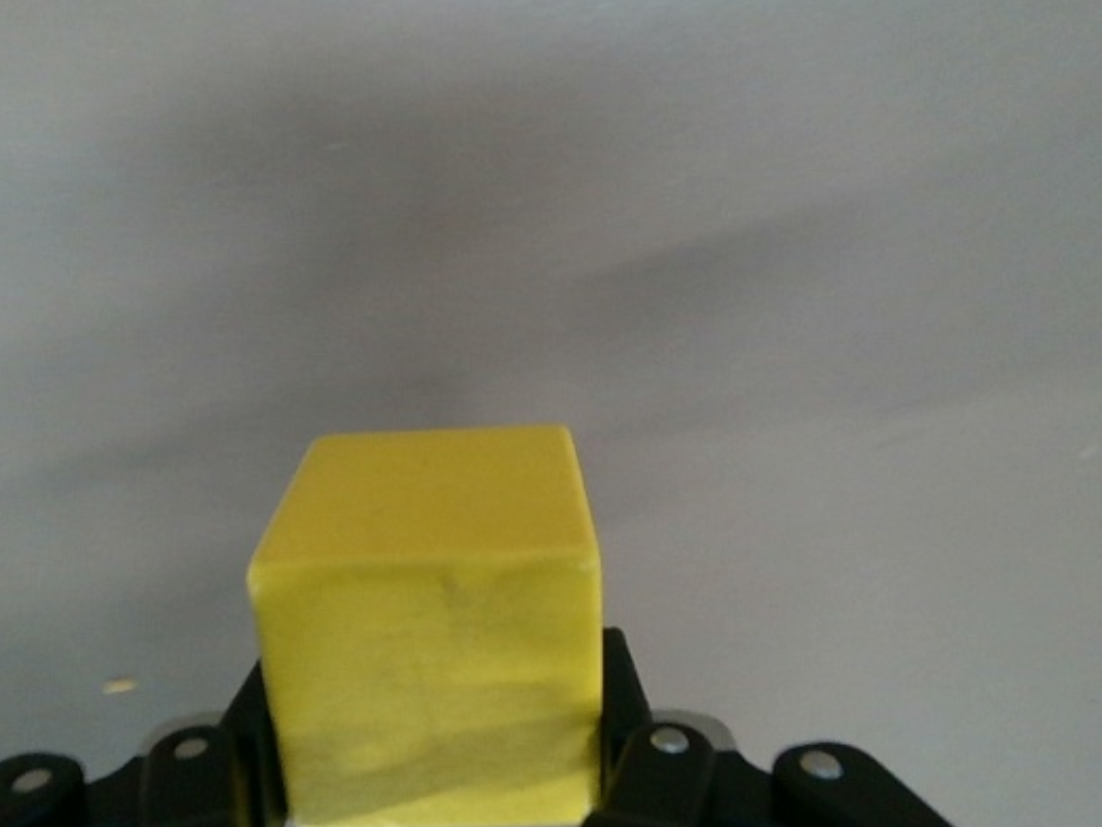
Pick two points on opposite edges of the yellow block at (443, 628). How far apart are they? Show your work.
Actual size ≈ 4.9 cm
Endpoints: (261, 636), (599, 623)
Apparent size = √((599 - 261)² + (636 - 623)²) = 338 px
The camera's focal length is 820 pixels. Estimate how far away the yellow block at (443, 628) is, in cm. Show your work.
Depth = focal length · actual size / apparent size = 820 · 4.9 / 338 = 11.9 cm
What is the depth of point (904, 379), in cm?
22.4
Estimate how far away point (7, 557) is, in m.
0.25
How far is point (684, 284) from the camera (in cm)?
21.5
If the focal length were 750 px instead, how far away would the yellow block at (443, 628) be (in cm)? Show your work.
Depth = focal length · actual size / apparent size = 750 · 4.9 / 338 = 10.9 cm
